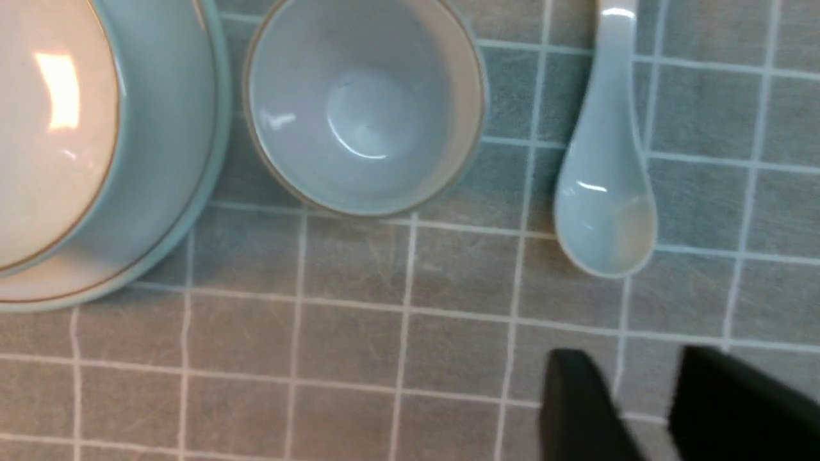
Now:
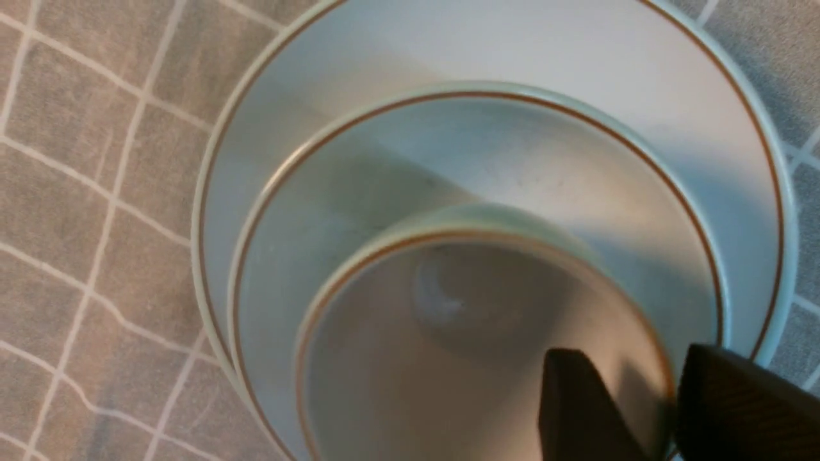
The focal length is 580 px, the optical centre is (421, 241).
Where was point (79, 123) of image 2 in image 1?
out of view
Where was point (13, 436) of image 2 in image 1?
out of view
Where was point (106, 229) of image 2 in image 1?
out of view
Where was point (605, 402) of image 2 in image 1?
on the gripper
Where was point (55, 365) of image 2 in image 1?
out of view
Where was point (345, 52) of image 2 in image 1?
out of view
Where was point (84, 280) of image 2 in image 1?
out of view
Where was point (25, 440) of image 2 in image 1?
out of view
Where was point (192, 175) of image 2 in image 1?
out of view
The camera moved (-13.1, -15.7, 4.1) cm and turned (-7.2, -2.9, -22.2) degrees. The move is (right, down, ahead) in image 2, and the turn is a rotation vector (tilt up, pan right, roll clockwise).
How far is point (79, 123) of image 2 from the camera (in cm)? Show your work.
In image 1: out of view, so can't triangulate
Depth ≈ 20.0 cm
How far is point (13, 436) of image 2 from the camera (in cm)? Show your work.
In image 1: out of view, so can't triangulate
Depth ≈ 23.7 cm
